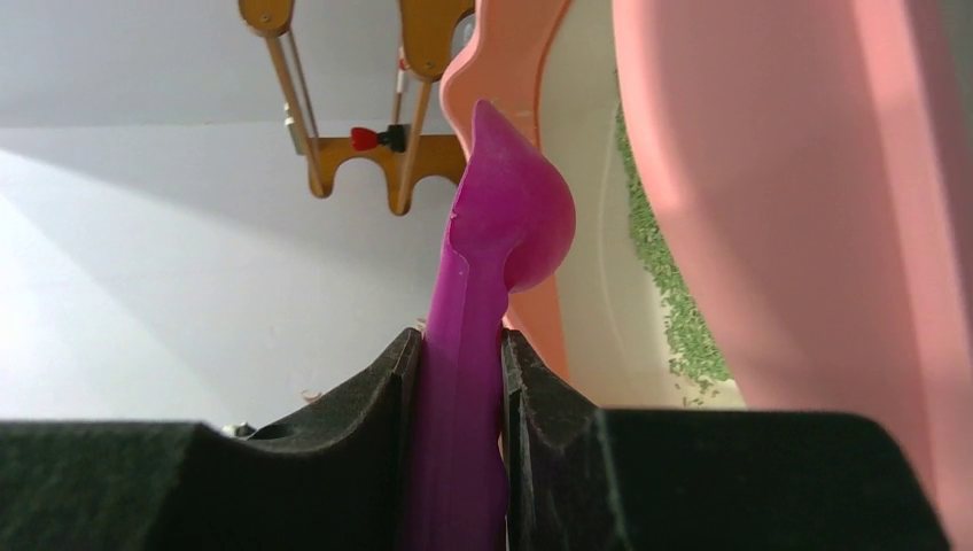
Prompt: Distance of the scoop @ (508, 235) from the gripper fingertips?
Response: 3.9 centimeters

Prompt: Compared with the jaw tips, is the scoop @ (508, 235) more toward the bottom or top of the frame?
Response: top

